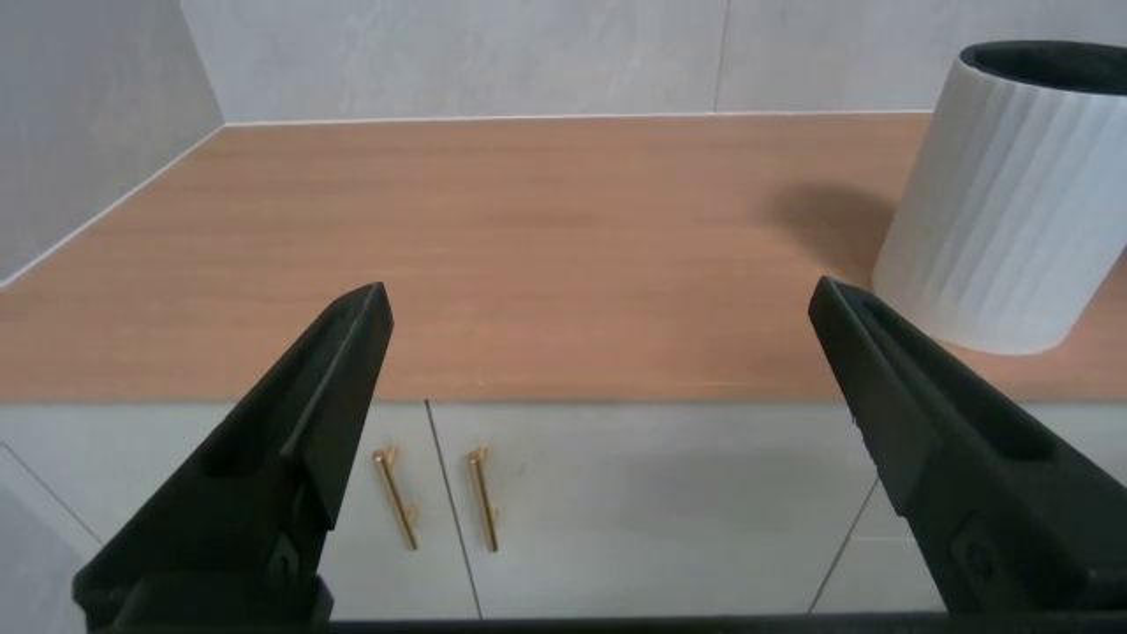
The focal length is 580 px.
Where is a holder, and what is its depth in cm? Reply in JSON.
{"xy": [1011, 194], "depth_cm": 37.4}
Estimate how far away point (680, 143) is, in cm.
81.7
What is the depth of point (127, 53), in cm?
69.3
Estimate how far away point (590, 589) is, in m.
0.67
